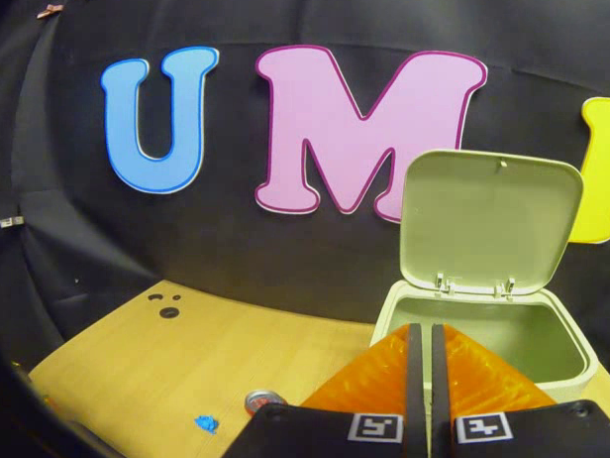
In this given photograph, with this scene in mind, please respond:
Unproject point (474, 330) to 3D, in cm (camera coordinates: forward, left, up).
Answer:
(35.1, -20.4, -15.6)

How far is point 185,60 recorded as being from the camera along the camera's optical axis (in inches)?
17.77

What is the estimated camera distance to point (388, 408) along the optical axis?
84 millimetres

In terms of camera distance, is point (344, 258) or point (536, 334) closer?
point (536, 334)

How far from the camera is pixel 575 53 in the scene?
0.27 metres

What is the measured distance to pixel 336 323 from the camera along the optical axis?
2.311 ft

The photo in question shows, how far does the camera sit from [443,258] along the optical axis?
0.33 metres

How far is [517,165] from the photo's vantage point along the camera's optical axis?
26.1 centimetres

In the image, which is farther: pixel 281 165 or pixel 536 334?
pixel 281 165

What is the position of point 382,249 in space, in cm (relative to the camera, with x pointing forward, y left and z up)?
(53.1, -13.1, -4.0)

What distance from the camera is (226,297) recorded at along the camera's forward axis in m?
0.81

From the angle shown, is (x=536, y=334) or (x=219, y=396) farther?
(x=219, y=396)

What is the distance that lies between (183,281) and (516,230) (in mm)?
806

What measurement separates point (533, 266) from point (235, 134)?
48.2 cm

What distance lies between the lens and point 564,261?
433mm

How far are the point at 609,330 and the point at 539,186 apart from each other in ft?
1.99

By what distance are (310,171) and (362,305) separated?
333 mm
